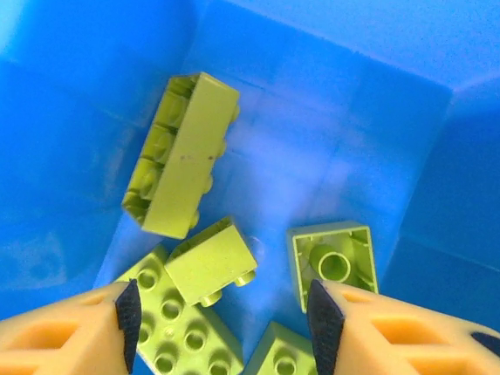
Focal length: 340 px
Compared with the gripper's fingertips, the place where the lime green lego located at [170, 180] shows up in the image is higher.
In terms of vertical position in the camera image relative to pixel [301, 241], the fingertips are further down.
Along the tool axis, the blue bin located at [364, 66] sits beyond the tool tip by 9.9 cm.
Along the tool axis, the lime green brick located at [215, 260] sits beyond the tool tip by 3.6 cm.
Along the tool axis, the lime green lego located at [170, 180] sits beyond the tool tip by 4.8 cm.
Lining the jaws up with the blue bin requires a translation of 6.8 cm to the right and 4.5 cm up.
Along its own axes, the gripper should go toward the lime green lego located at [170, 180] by 2.0 cm to the left and 1.1 cm up.
